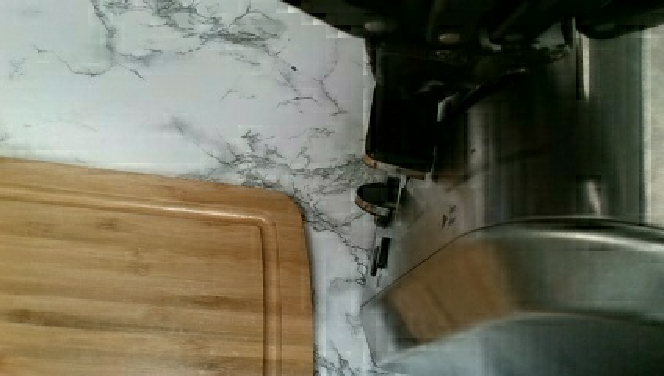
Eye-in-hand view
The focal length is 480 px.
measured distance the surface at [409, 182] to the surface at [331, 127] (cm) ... 13
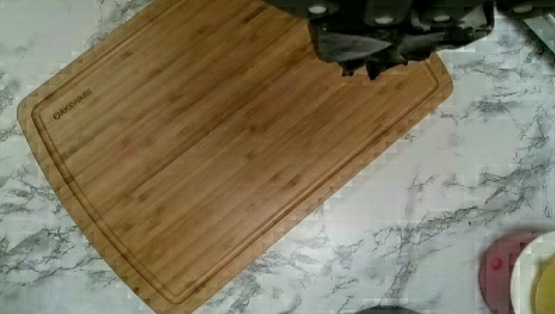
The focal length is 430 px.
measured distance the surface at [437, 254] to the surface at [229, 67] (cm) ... 31
